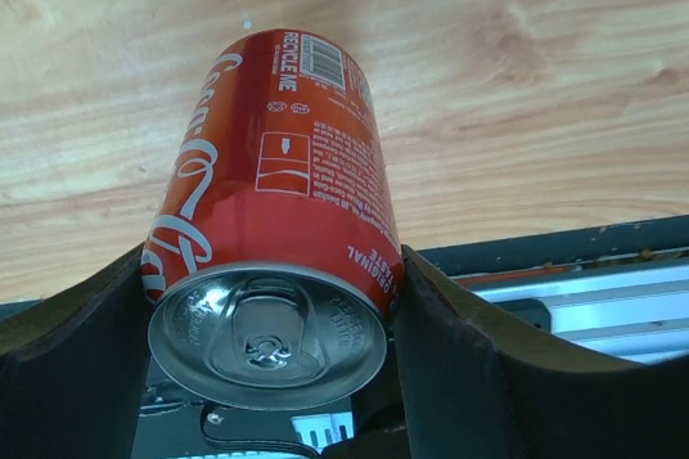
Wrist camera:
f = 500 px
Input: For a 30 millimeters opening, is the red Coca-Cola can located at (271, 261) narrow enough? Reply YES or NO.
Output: NO
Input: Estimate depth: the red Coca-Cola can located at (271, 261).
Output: It's roughly 10.2 centimeters from the lens.
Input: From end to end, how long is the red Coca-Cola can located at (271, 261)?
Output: I'd say 11.7 centimeters.
